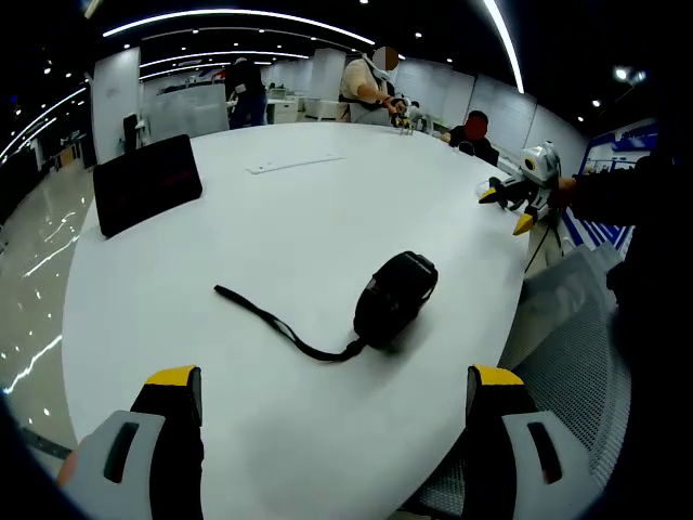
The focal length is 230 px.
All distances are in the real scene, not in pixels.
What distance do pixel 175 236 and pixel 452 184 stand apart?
794 mm

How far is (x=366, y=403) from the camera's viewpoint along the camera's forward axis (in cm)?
17.9

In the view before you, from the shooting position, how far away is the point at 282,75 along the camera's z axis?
4.642 m

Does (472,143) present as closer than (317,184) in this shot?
No

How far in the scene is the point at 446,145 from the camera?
153.2 centimetres

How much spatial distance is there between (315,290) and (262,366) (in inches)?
4.33

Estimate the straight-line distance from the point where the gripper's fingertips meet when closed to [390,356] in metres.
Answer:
0.118

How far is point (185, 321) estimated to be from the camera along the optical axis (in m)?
0.202

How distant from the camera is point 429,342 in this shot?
0.783 ft

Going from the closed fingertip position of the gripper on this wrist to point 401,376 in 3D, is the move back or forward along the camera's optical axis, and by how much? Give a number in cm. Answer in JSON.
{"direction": "forward", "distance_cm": 8.8}

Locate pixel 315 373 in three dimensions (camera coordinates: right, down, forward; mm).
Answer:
(-25, 99, 194)

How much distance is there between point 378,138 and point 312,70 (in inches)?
229.21

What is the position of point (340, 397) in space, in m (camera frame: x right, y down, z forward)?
(-0.002, 0.117, 0.181)

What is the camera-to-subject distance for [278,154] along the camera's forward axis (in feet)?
2.046

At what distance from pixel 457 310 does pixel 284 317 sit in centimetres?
22.4

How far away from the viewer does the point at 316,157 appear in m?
0.636

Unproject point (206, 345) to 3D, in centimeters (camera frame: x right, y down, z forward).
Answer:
(-13.5, 7.9, 19.0)

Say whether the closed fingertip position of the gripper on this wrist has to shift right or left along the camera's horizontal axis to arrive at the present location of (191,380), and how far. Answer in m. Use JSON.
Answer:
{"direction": "left", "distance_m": 0.073}

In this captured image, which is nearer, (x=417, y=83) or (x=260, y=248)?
(x=260, y=248)

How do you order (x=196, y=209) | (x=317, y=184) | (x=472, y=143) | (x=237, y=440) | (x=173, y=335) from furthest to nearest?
(x=472, y=143) > (x=317, y=184) > (x=196, y=209) > (x=173, y=335) > (x=237, y=440)

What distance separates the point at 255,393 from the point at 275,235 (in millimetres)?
228

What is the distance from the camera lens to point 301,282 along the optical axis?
27.4 centimetres

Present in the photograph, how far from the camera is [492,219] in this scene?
55.0 centimetres

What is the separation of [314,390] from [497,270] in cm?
38.5

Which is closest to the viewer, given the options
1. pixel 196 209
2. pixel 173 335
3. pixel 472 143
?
pixel 173 335

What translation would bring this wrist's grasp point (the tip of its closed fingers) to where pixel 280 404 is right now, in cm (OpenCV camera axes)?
(-5.6, 6.0, 5.0)

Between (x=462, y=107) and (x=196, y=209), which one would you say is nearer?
(x=196, y=209)
